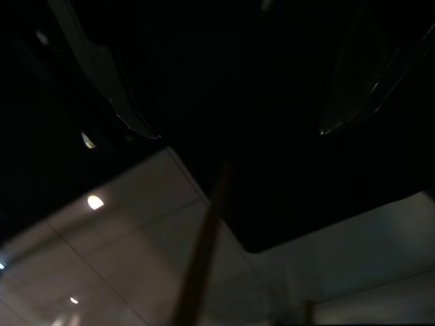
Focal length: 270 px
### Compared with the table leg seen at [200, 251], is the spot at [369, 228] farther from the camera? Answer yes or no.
yes

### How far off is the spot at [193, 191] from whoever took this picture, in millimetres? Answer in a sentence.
The z-distance from the camera to the spot at [193, 191] is 892 millimetres.

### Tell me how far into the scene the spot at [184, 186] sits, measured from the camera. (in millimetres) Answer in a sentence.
The camera sees the spot at [184, 186] at a depth of 886 millimetres.

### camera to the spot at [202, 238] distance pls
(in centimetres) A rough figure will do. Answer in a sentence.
The camera sees the spot at [202, 238] at a depth of 60 centimetres.

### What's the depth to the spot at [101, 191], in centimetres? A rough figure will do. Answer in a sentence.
The spot at [101, 191] has a depth from the camera of 92 centimetres.

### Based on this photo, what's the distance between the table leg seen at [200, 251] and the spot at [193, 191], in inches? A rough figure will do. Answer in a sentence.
The distance of the table leg seen at [200, 251] from the spot at [193, 191] is about 13 inches.

